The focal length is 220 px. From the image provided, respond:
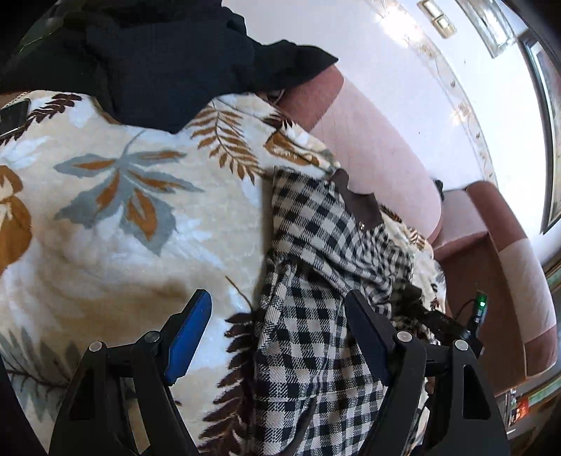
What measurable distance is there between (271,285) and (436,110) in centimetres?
93.4

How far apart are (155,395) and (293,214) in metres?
0.230

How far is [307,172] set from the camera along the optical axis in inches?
16.87

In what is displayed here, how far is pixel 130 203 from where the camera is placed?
0.159 m

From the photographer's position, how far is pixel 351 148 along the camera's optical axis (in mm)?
514

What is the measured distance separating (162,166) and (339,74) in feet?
1.708

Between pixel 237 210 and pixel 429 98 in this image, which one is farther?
pixel 429 98

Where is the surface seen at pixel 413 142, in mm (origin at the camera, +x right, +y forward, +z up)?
(571, 717, 383)

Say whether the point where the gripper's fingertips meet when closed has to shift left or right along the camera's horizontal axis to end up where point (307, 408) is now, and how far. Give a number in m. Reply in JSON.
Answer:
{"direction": "right", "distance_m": 0.031}

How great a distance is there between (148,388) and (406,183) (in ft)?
2.393

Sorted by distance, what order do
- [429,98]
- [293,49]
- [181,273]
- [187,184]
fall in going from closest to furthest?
[181,273], [187,184], [293,49], [429,98]

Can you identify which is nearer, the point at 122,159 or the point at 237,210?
the point at 122,159

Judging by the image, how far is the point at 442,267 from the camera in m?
0.807

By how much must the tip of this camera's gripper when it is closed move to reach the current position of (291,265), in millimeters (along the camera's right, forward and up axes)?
(16, 116, -2)

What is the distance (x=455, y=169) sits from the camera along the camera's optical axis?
2.491ft

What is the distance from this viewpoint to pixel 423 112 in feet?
2.004

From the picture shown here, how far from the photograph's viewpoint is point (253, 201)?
272 mm

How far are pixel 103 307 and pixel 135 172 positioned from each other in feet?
0.434

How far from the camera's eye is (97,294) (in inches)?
4.39

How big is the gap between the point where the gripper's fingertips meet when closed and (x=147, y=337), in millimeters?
82

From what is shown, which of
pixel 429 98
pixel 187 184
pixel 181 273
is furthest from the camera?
pixel 429 98

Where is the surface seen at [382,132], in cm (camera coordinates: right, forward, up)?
(29.4, 50.7, 28.6)

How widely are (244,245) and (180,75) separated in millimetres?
229

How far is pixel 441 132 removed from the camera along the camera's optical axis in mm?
651

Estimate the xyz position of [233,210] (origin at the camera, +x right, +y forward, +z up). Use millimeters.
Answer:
(-50, 241, 26)

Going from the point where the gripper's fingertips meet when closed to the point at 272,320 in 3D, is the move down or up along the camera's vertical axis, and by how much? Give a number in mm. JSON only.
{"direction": "down", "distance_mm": 47}
